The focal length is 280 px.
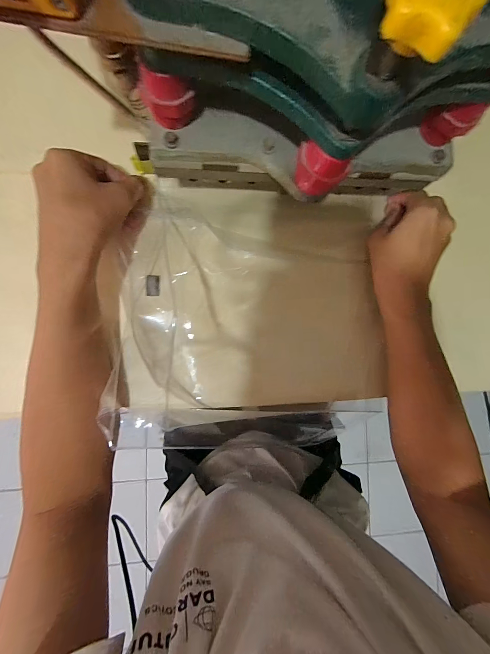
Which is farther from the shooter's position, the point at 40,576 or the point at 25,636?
the point at 40,576

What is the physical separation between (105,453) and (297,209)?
0.335m

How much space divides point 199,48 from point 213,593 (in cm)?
36.2

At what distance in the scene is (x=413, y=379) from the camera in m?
0.299

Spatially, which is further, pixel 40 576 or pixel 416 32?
pixel 40 576

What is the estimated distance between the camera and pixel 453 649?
0.599ft

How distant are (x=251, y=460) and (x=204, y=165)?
47.2 cm

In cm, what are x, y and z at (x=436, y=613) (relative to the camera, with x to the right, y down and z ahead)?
(13.9, 20.7, 20.7)

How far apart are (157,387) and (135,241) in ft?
0.536

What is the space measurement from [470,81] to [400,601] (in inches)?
14.64

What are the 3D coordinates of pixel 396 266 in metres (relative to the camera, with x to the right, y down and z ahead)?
(0.159, -0.065, 0.290)

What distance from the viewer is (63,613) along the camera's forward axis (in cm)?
20.1

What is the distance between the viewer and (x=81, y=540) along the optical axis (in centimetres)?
23.5

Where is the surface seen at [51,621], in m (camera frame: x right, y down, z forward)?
(-0.134, 0.202, 0.195)

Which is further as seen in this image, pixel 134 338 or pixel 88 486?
pixel 134 338

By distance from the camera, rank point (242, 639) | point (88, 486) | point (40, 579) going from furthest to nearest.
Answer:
point (88, 486) > point (40, 579) > point (242, 639)

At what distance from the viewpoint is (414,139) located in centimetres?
25.2

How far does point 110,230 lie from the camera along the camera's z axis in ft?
0.811

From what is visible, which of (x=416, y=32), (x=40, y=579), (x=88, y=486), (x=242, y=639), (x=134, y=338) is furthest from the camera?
(x=134, y=338)

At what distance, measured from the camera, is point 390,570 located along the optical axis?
9.83 inches

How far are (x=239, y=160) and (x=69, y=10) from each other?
0.128 meters

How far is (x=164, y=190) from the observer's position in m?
0.313

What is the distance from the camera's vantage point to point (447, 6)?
0.315 ft
